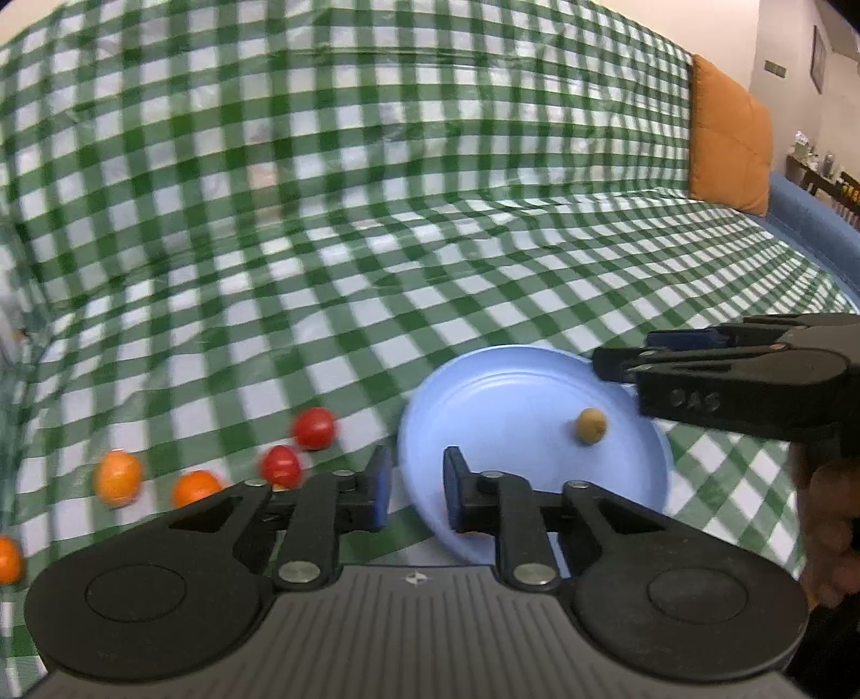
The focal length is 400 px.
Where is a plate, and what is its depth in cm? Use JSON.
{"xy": [509, 404], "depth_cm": 31.5}
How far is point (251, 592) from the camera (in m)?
0.052
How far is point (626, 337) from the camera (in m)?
0.401
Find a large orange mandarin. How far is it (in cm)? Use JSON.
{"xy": [121, 469], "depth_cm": 21.5}
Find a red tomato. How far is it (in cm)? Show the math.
Position in the image: (315, 430)
Edge pixels: (293, 428), (336, 428)
Span in pixels = 336 − 293 = 43 px
Real span ≈ 3.2 cm
Depth = focal length × real span / span in pixels = 400 × 3.2 / 43 = 29.8 cm
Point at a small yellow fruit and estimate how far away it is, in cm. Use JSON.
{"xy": [592, 421], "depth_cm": 28.1}
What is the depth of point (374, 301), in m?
0.404
